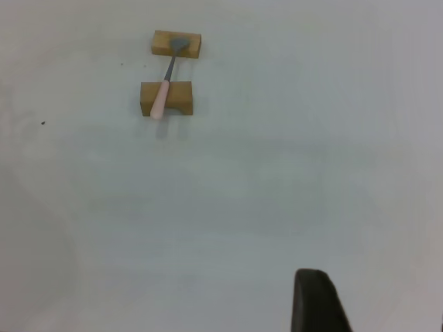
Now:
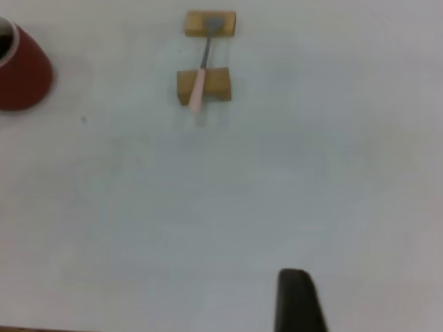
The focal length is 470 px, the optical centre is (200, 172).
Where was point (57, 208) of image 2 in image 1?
[4, 207]
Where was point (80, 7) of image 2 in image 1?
[50, 20]
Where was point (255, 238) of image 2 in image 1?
[209, 246]
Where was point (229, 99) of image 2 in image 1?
[191, 113]
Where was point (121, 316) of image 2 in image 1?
[62, 320]
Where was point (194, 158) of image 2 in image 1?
[152, 165]
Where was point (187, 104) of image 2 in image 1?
[148, 113]
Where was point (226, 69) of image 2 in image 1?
[189, 83]
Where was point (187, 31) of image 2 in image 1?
[153, 49]
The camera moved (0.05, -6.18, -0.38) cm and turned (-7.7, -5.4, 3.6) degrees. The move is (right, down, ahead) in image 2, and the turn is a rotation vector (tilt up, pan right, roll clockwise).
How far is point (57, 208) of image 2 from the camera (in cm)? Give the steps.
Same point in image 1: (4, 207)
Lens distortion: small
With the camera's turn undone = (4, 207) rotated by (7.7, 5.4, -3.6) degrees = (55, 154)
Disparity in y = 154 - 208 = -54 px
Pixels from centre = 154 - 172 = -18 px
Depth = (focal length × move down - pixels from centre × move ahead) / disparity = (470 × (-6.18) - (-18) × (-0.38)) / (-54) = (-2904.6 - 6.84) / (-54) = -2911.44 / (-54) = 53.9 cm
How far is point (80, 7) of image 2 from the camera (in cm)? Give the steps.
Same point in image 1: (50, 20)
Lens distortion: small
With the camera's turn undone = (50, 20) rotated by (7.7, 5.4, -3.6) degrees = (80, -39)
Disparity in y = -39 - 7 = -46 px
Pixels from centre = -39 - 172 = -211 px
Depth = (focal length × move down - pixels from centre × move ahead) / disparity = (470 × (-6.18) - (-211) × (-0.38)) / (-46) = (-2904.6 - 80.18) / (-46) = -2984.78 / (-46) = 64.9 cm
